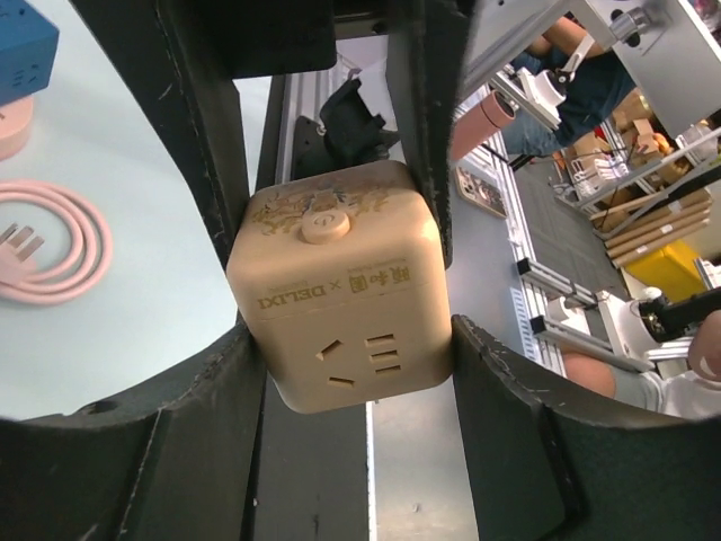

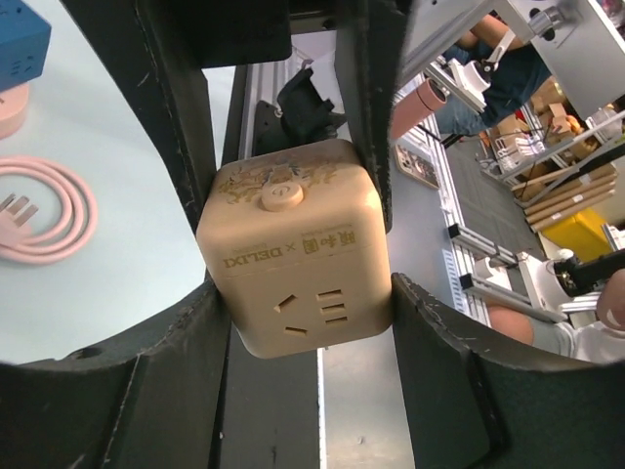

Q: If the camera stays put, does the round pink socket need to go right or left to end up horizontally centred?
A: Right.
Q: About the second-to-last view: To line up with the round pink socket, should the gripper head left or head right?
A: Left.
